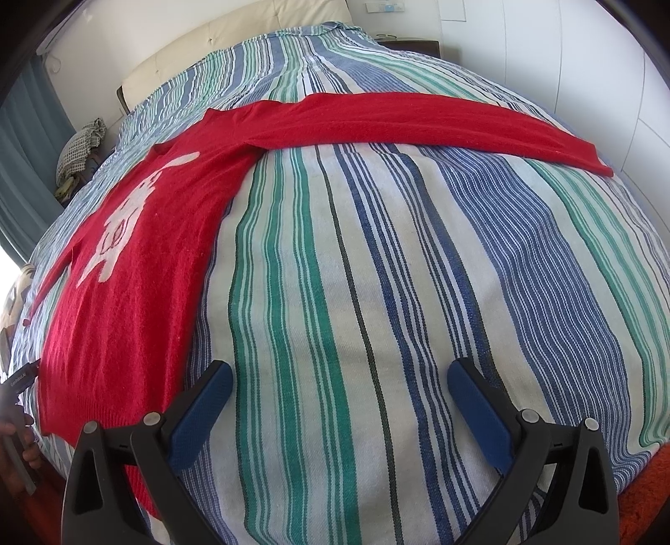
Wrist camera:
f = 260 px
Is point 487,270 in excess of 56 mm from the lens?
yep

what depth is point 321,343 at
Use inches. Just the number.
4.0

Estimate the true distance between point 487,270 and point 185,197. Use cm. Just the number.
22.3

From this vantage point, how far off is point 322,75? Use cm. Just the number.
33.5

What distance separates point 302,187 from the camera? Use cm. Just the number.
16.2

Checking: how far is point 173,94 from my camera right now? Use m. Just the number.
0.901

